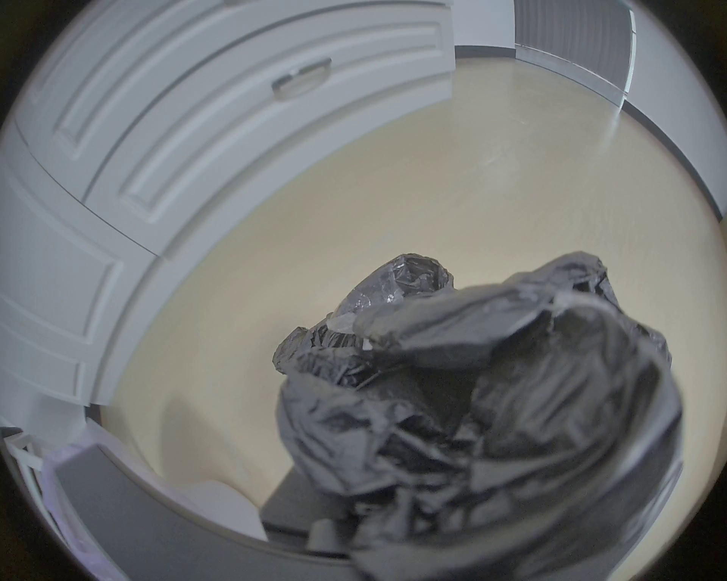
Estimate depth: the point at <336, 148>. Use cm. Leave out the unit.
35.8
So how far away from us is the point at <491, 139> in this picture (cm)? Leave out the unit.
28.7
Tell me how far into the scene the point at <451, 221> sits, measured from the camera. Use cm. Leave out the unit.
23.4
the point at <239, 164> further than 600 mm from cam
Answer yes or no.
No.
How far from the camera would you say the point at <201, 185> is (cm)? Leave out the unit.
24.6
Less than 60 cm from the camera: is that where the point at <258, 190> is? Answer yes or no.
Yes.
